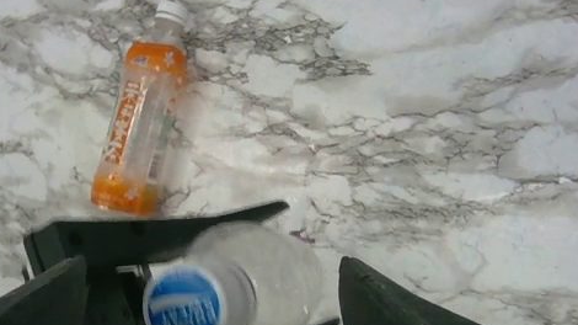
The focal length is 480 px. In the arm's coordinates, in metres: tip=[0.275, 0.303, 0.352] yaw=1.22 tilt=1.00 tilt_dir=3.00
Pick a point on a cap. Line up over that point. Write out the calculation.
Cap: at (170, 9)
Going straight down, the gripper lands at: (211, 272)
Gap right in the picture ≈ -0.147 m
Gap up in the picture ≈ 0.252 m
Picture right, in the arm's axes = (cos(yaw), sin(yaw)) = (cos(1.22), sin(1.22)) = (0.344, 0.939)
Picture up, in the arm's axes = (-sin(yaw), cos(yaw)) = (-0.939, 0.344)
Move = gap right × picture right + gap up × picture up = -0.147 × (0.344, 0.939) + 0.252 × (-0.939, 0.344) = (-0.287, -0.051) m
Target = tip + move = (0.275, 0.303) + (-0.287, -0.051) = (-0.012, 0.252) m
Distance to move = √((-0.287)² + (-0.051)²) = 0.291 m
Lined up before moving (within 0.02 m)? 0.291 ≥ 0.02, so no
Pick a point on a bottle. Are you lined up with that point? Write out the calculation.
Bottle: at (129, 184)
Going straight down, the gripper lands at: (211, 272)
Gap right in the picture ≈ -0.190 m
Gap up in the picture ≈ 0.077 m
Picture right, in the arm's axes = (cos(yaw), sin(yaw)) = (cos(1.22), sin(1.22)) = (0.344, 0.939)
Picture up, in the arm's axes = (-sin(yaw), cos(yaw)) = (-0.939, 0.344)
Move = gap right × picture right + gap up × picture up = -0.190 × (0.344, 0.939) + 0.077 × (-0.939, 0.344) = (-0.138, -0.152) m
Target = tip + move = (0.275, 0.303) + (-0.138, -0.152) = (0.137, 0.151) m
Distance to move = √((-0.138)² + (-0.152)²) = 0.205 m
Lined up (within 0.02 m)? 0.205 ≥ 0.02, so no
